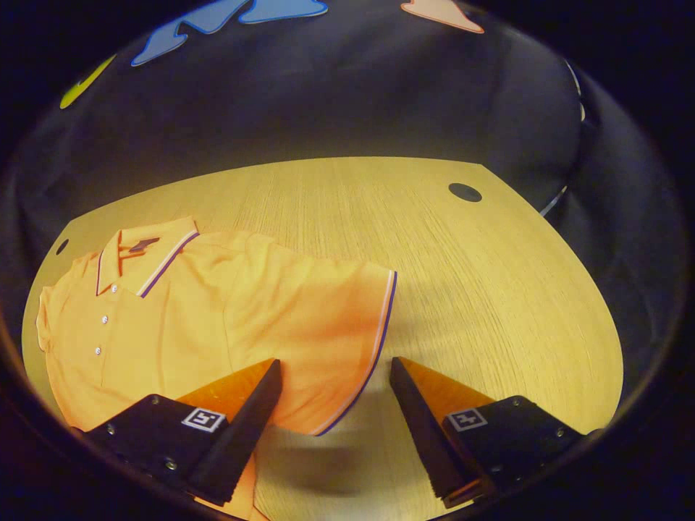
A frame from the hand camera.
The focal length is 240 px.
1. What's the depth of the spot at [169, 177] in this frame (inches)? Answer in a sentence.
In camera coordinates, the spot at [169, 177] has a depth of 13.8 inches.
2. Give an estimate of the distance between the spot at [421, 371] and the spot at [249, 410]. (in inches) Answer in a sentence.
As the crow flies, the spot at [421, 371] to the spot at [249, 410] is 3.8 inches.
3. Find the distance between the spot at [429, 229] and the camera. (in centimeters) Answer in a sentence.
Looking through the camera, the spot at [429, 229] is about 23.7 centimeters away.
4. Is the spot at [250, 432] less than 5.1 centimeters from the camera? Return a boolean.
false
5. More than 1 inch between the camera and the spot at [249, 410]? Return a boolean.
true
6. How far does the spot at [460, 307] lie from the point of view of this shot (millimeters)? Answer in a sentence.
Measured from the camera, the spot at [460, 307] is 163 millimeters away.
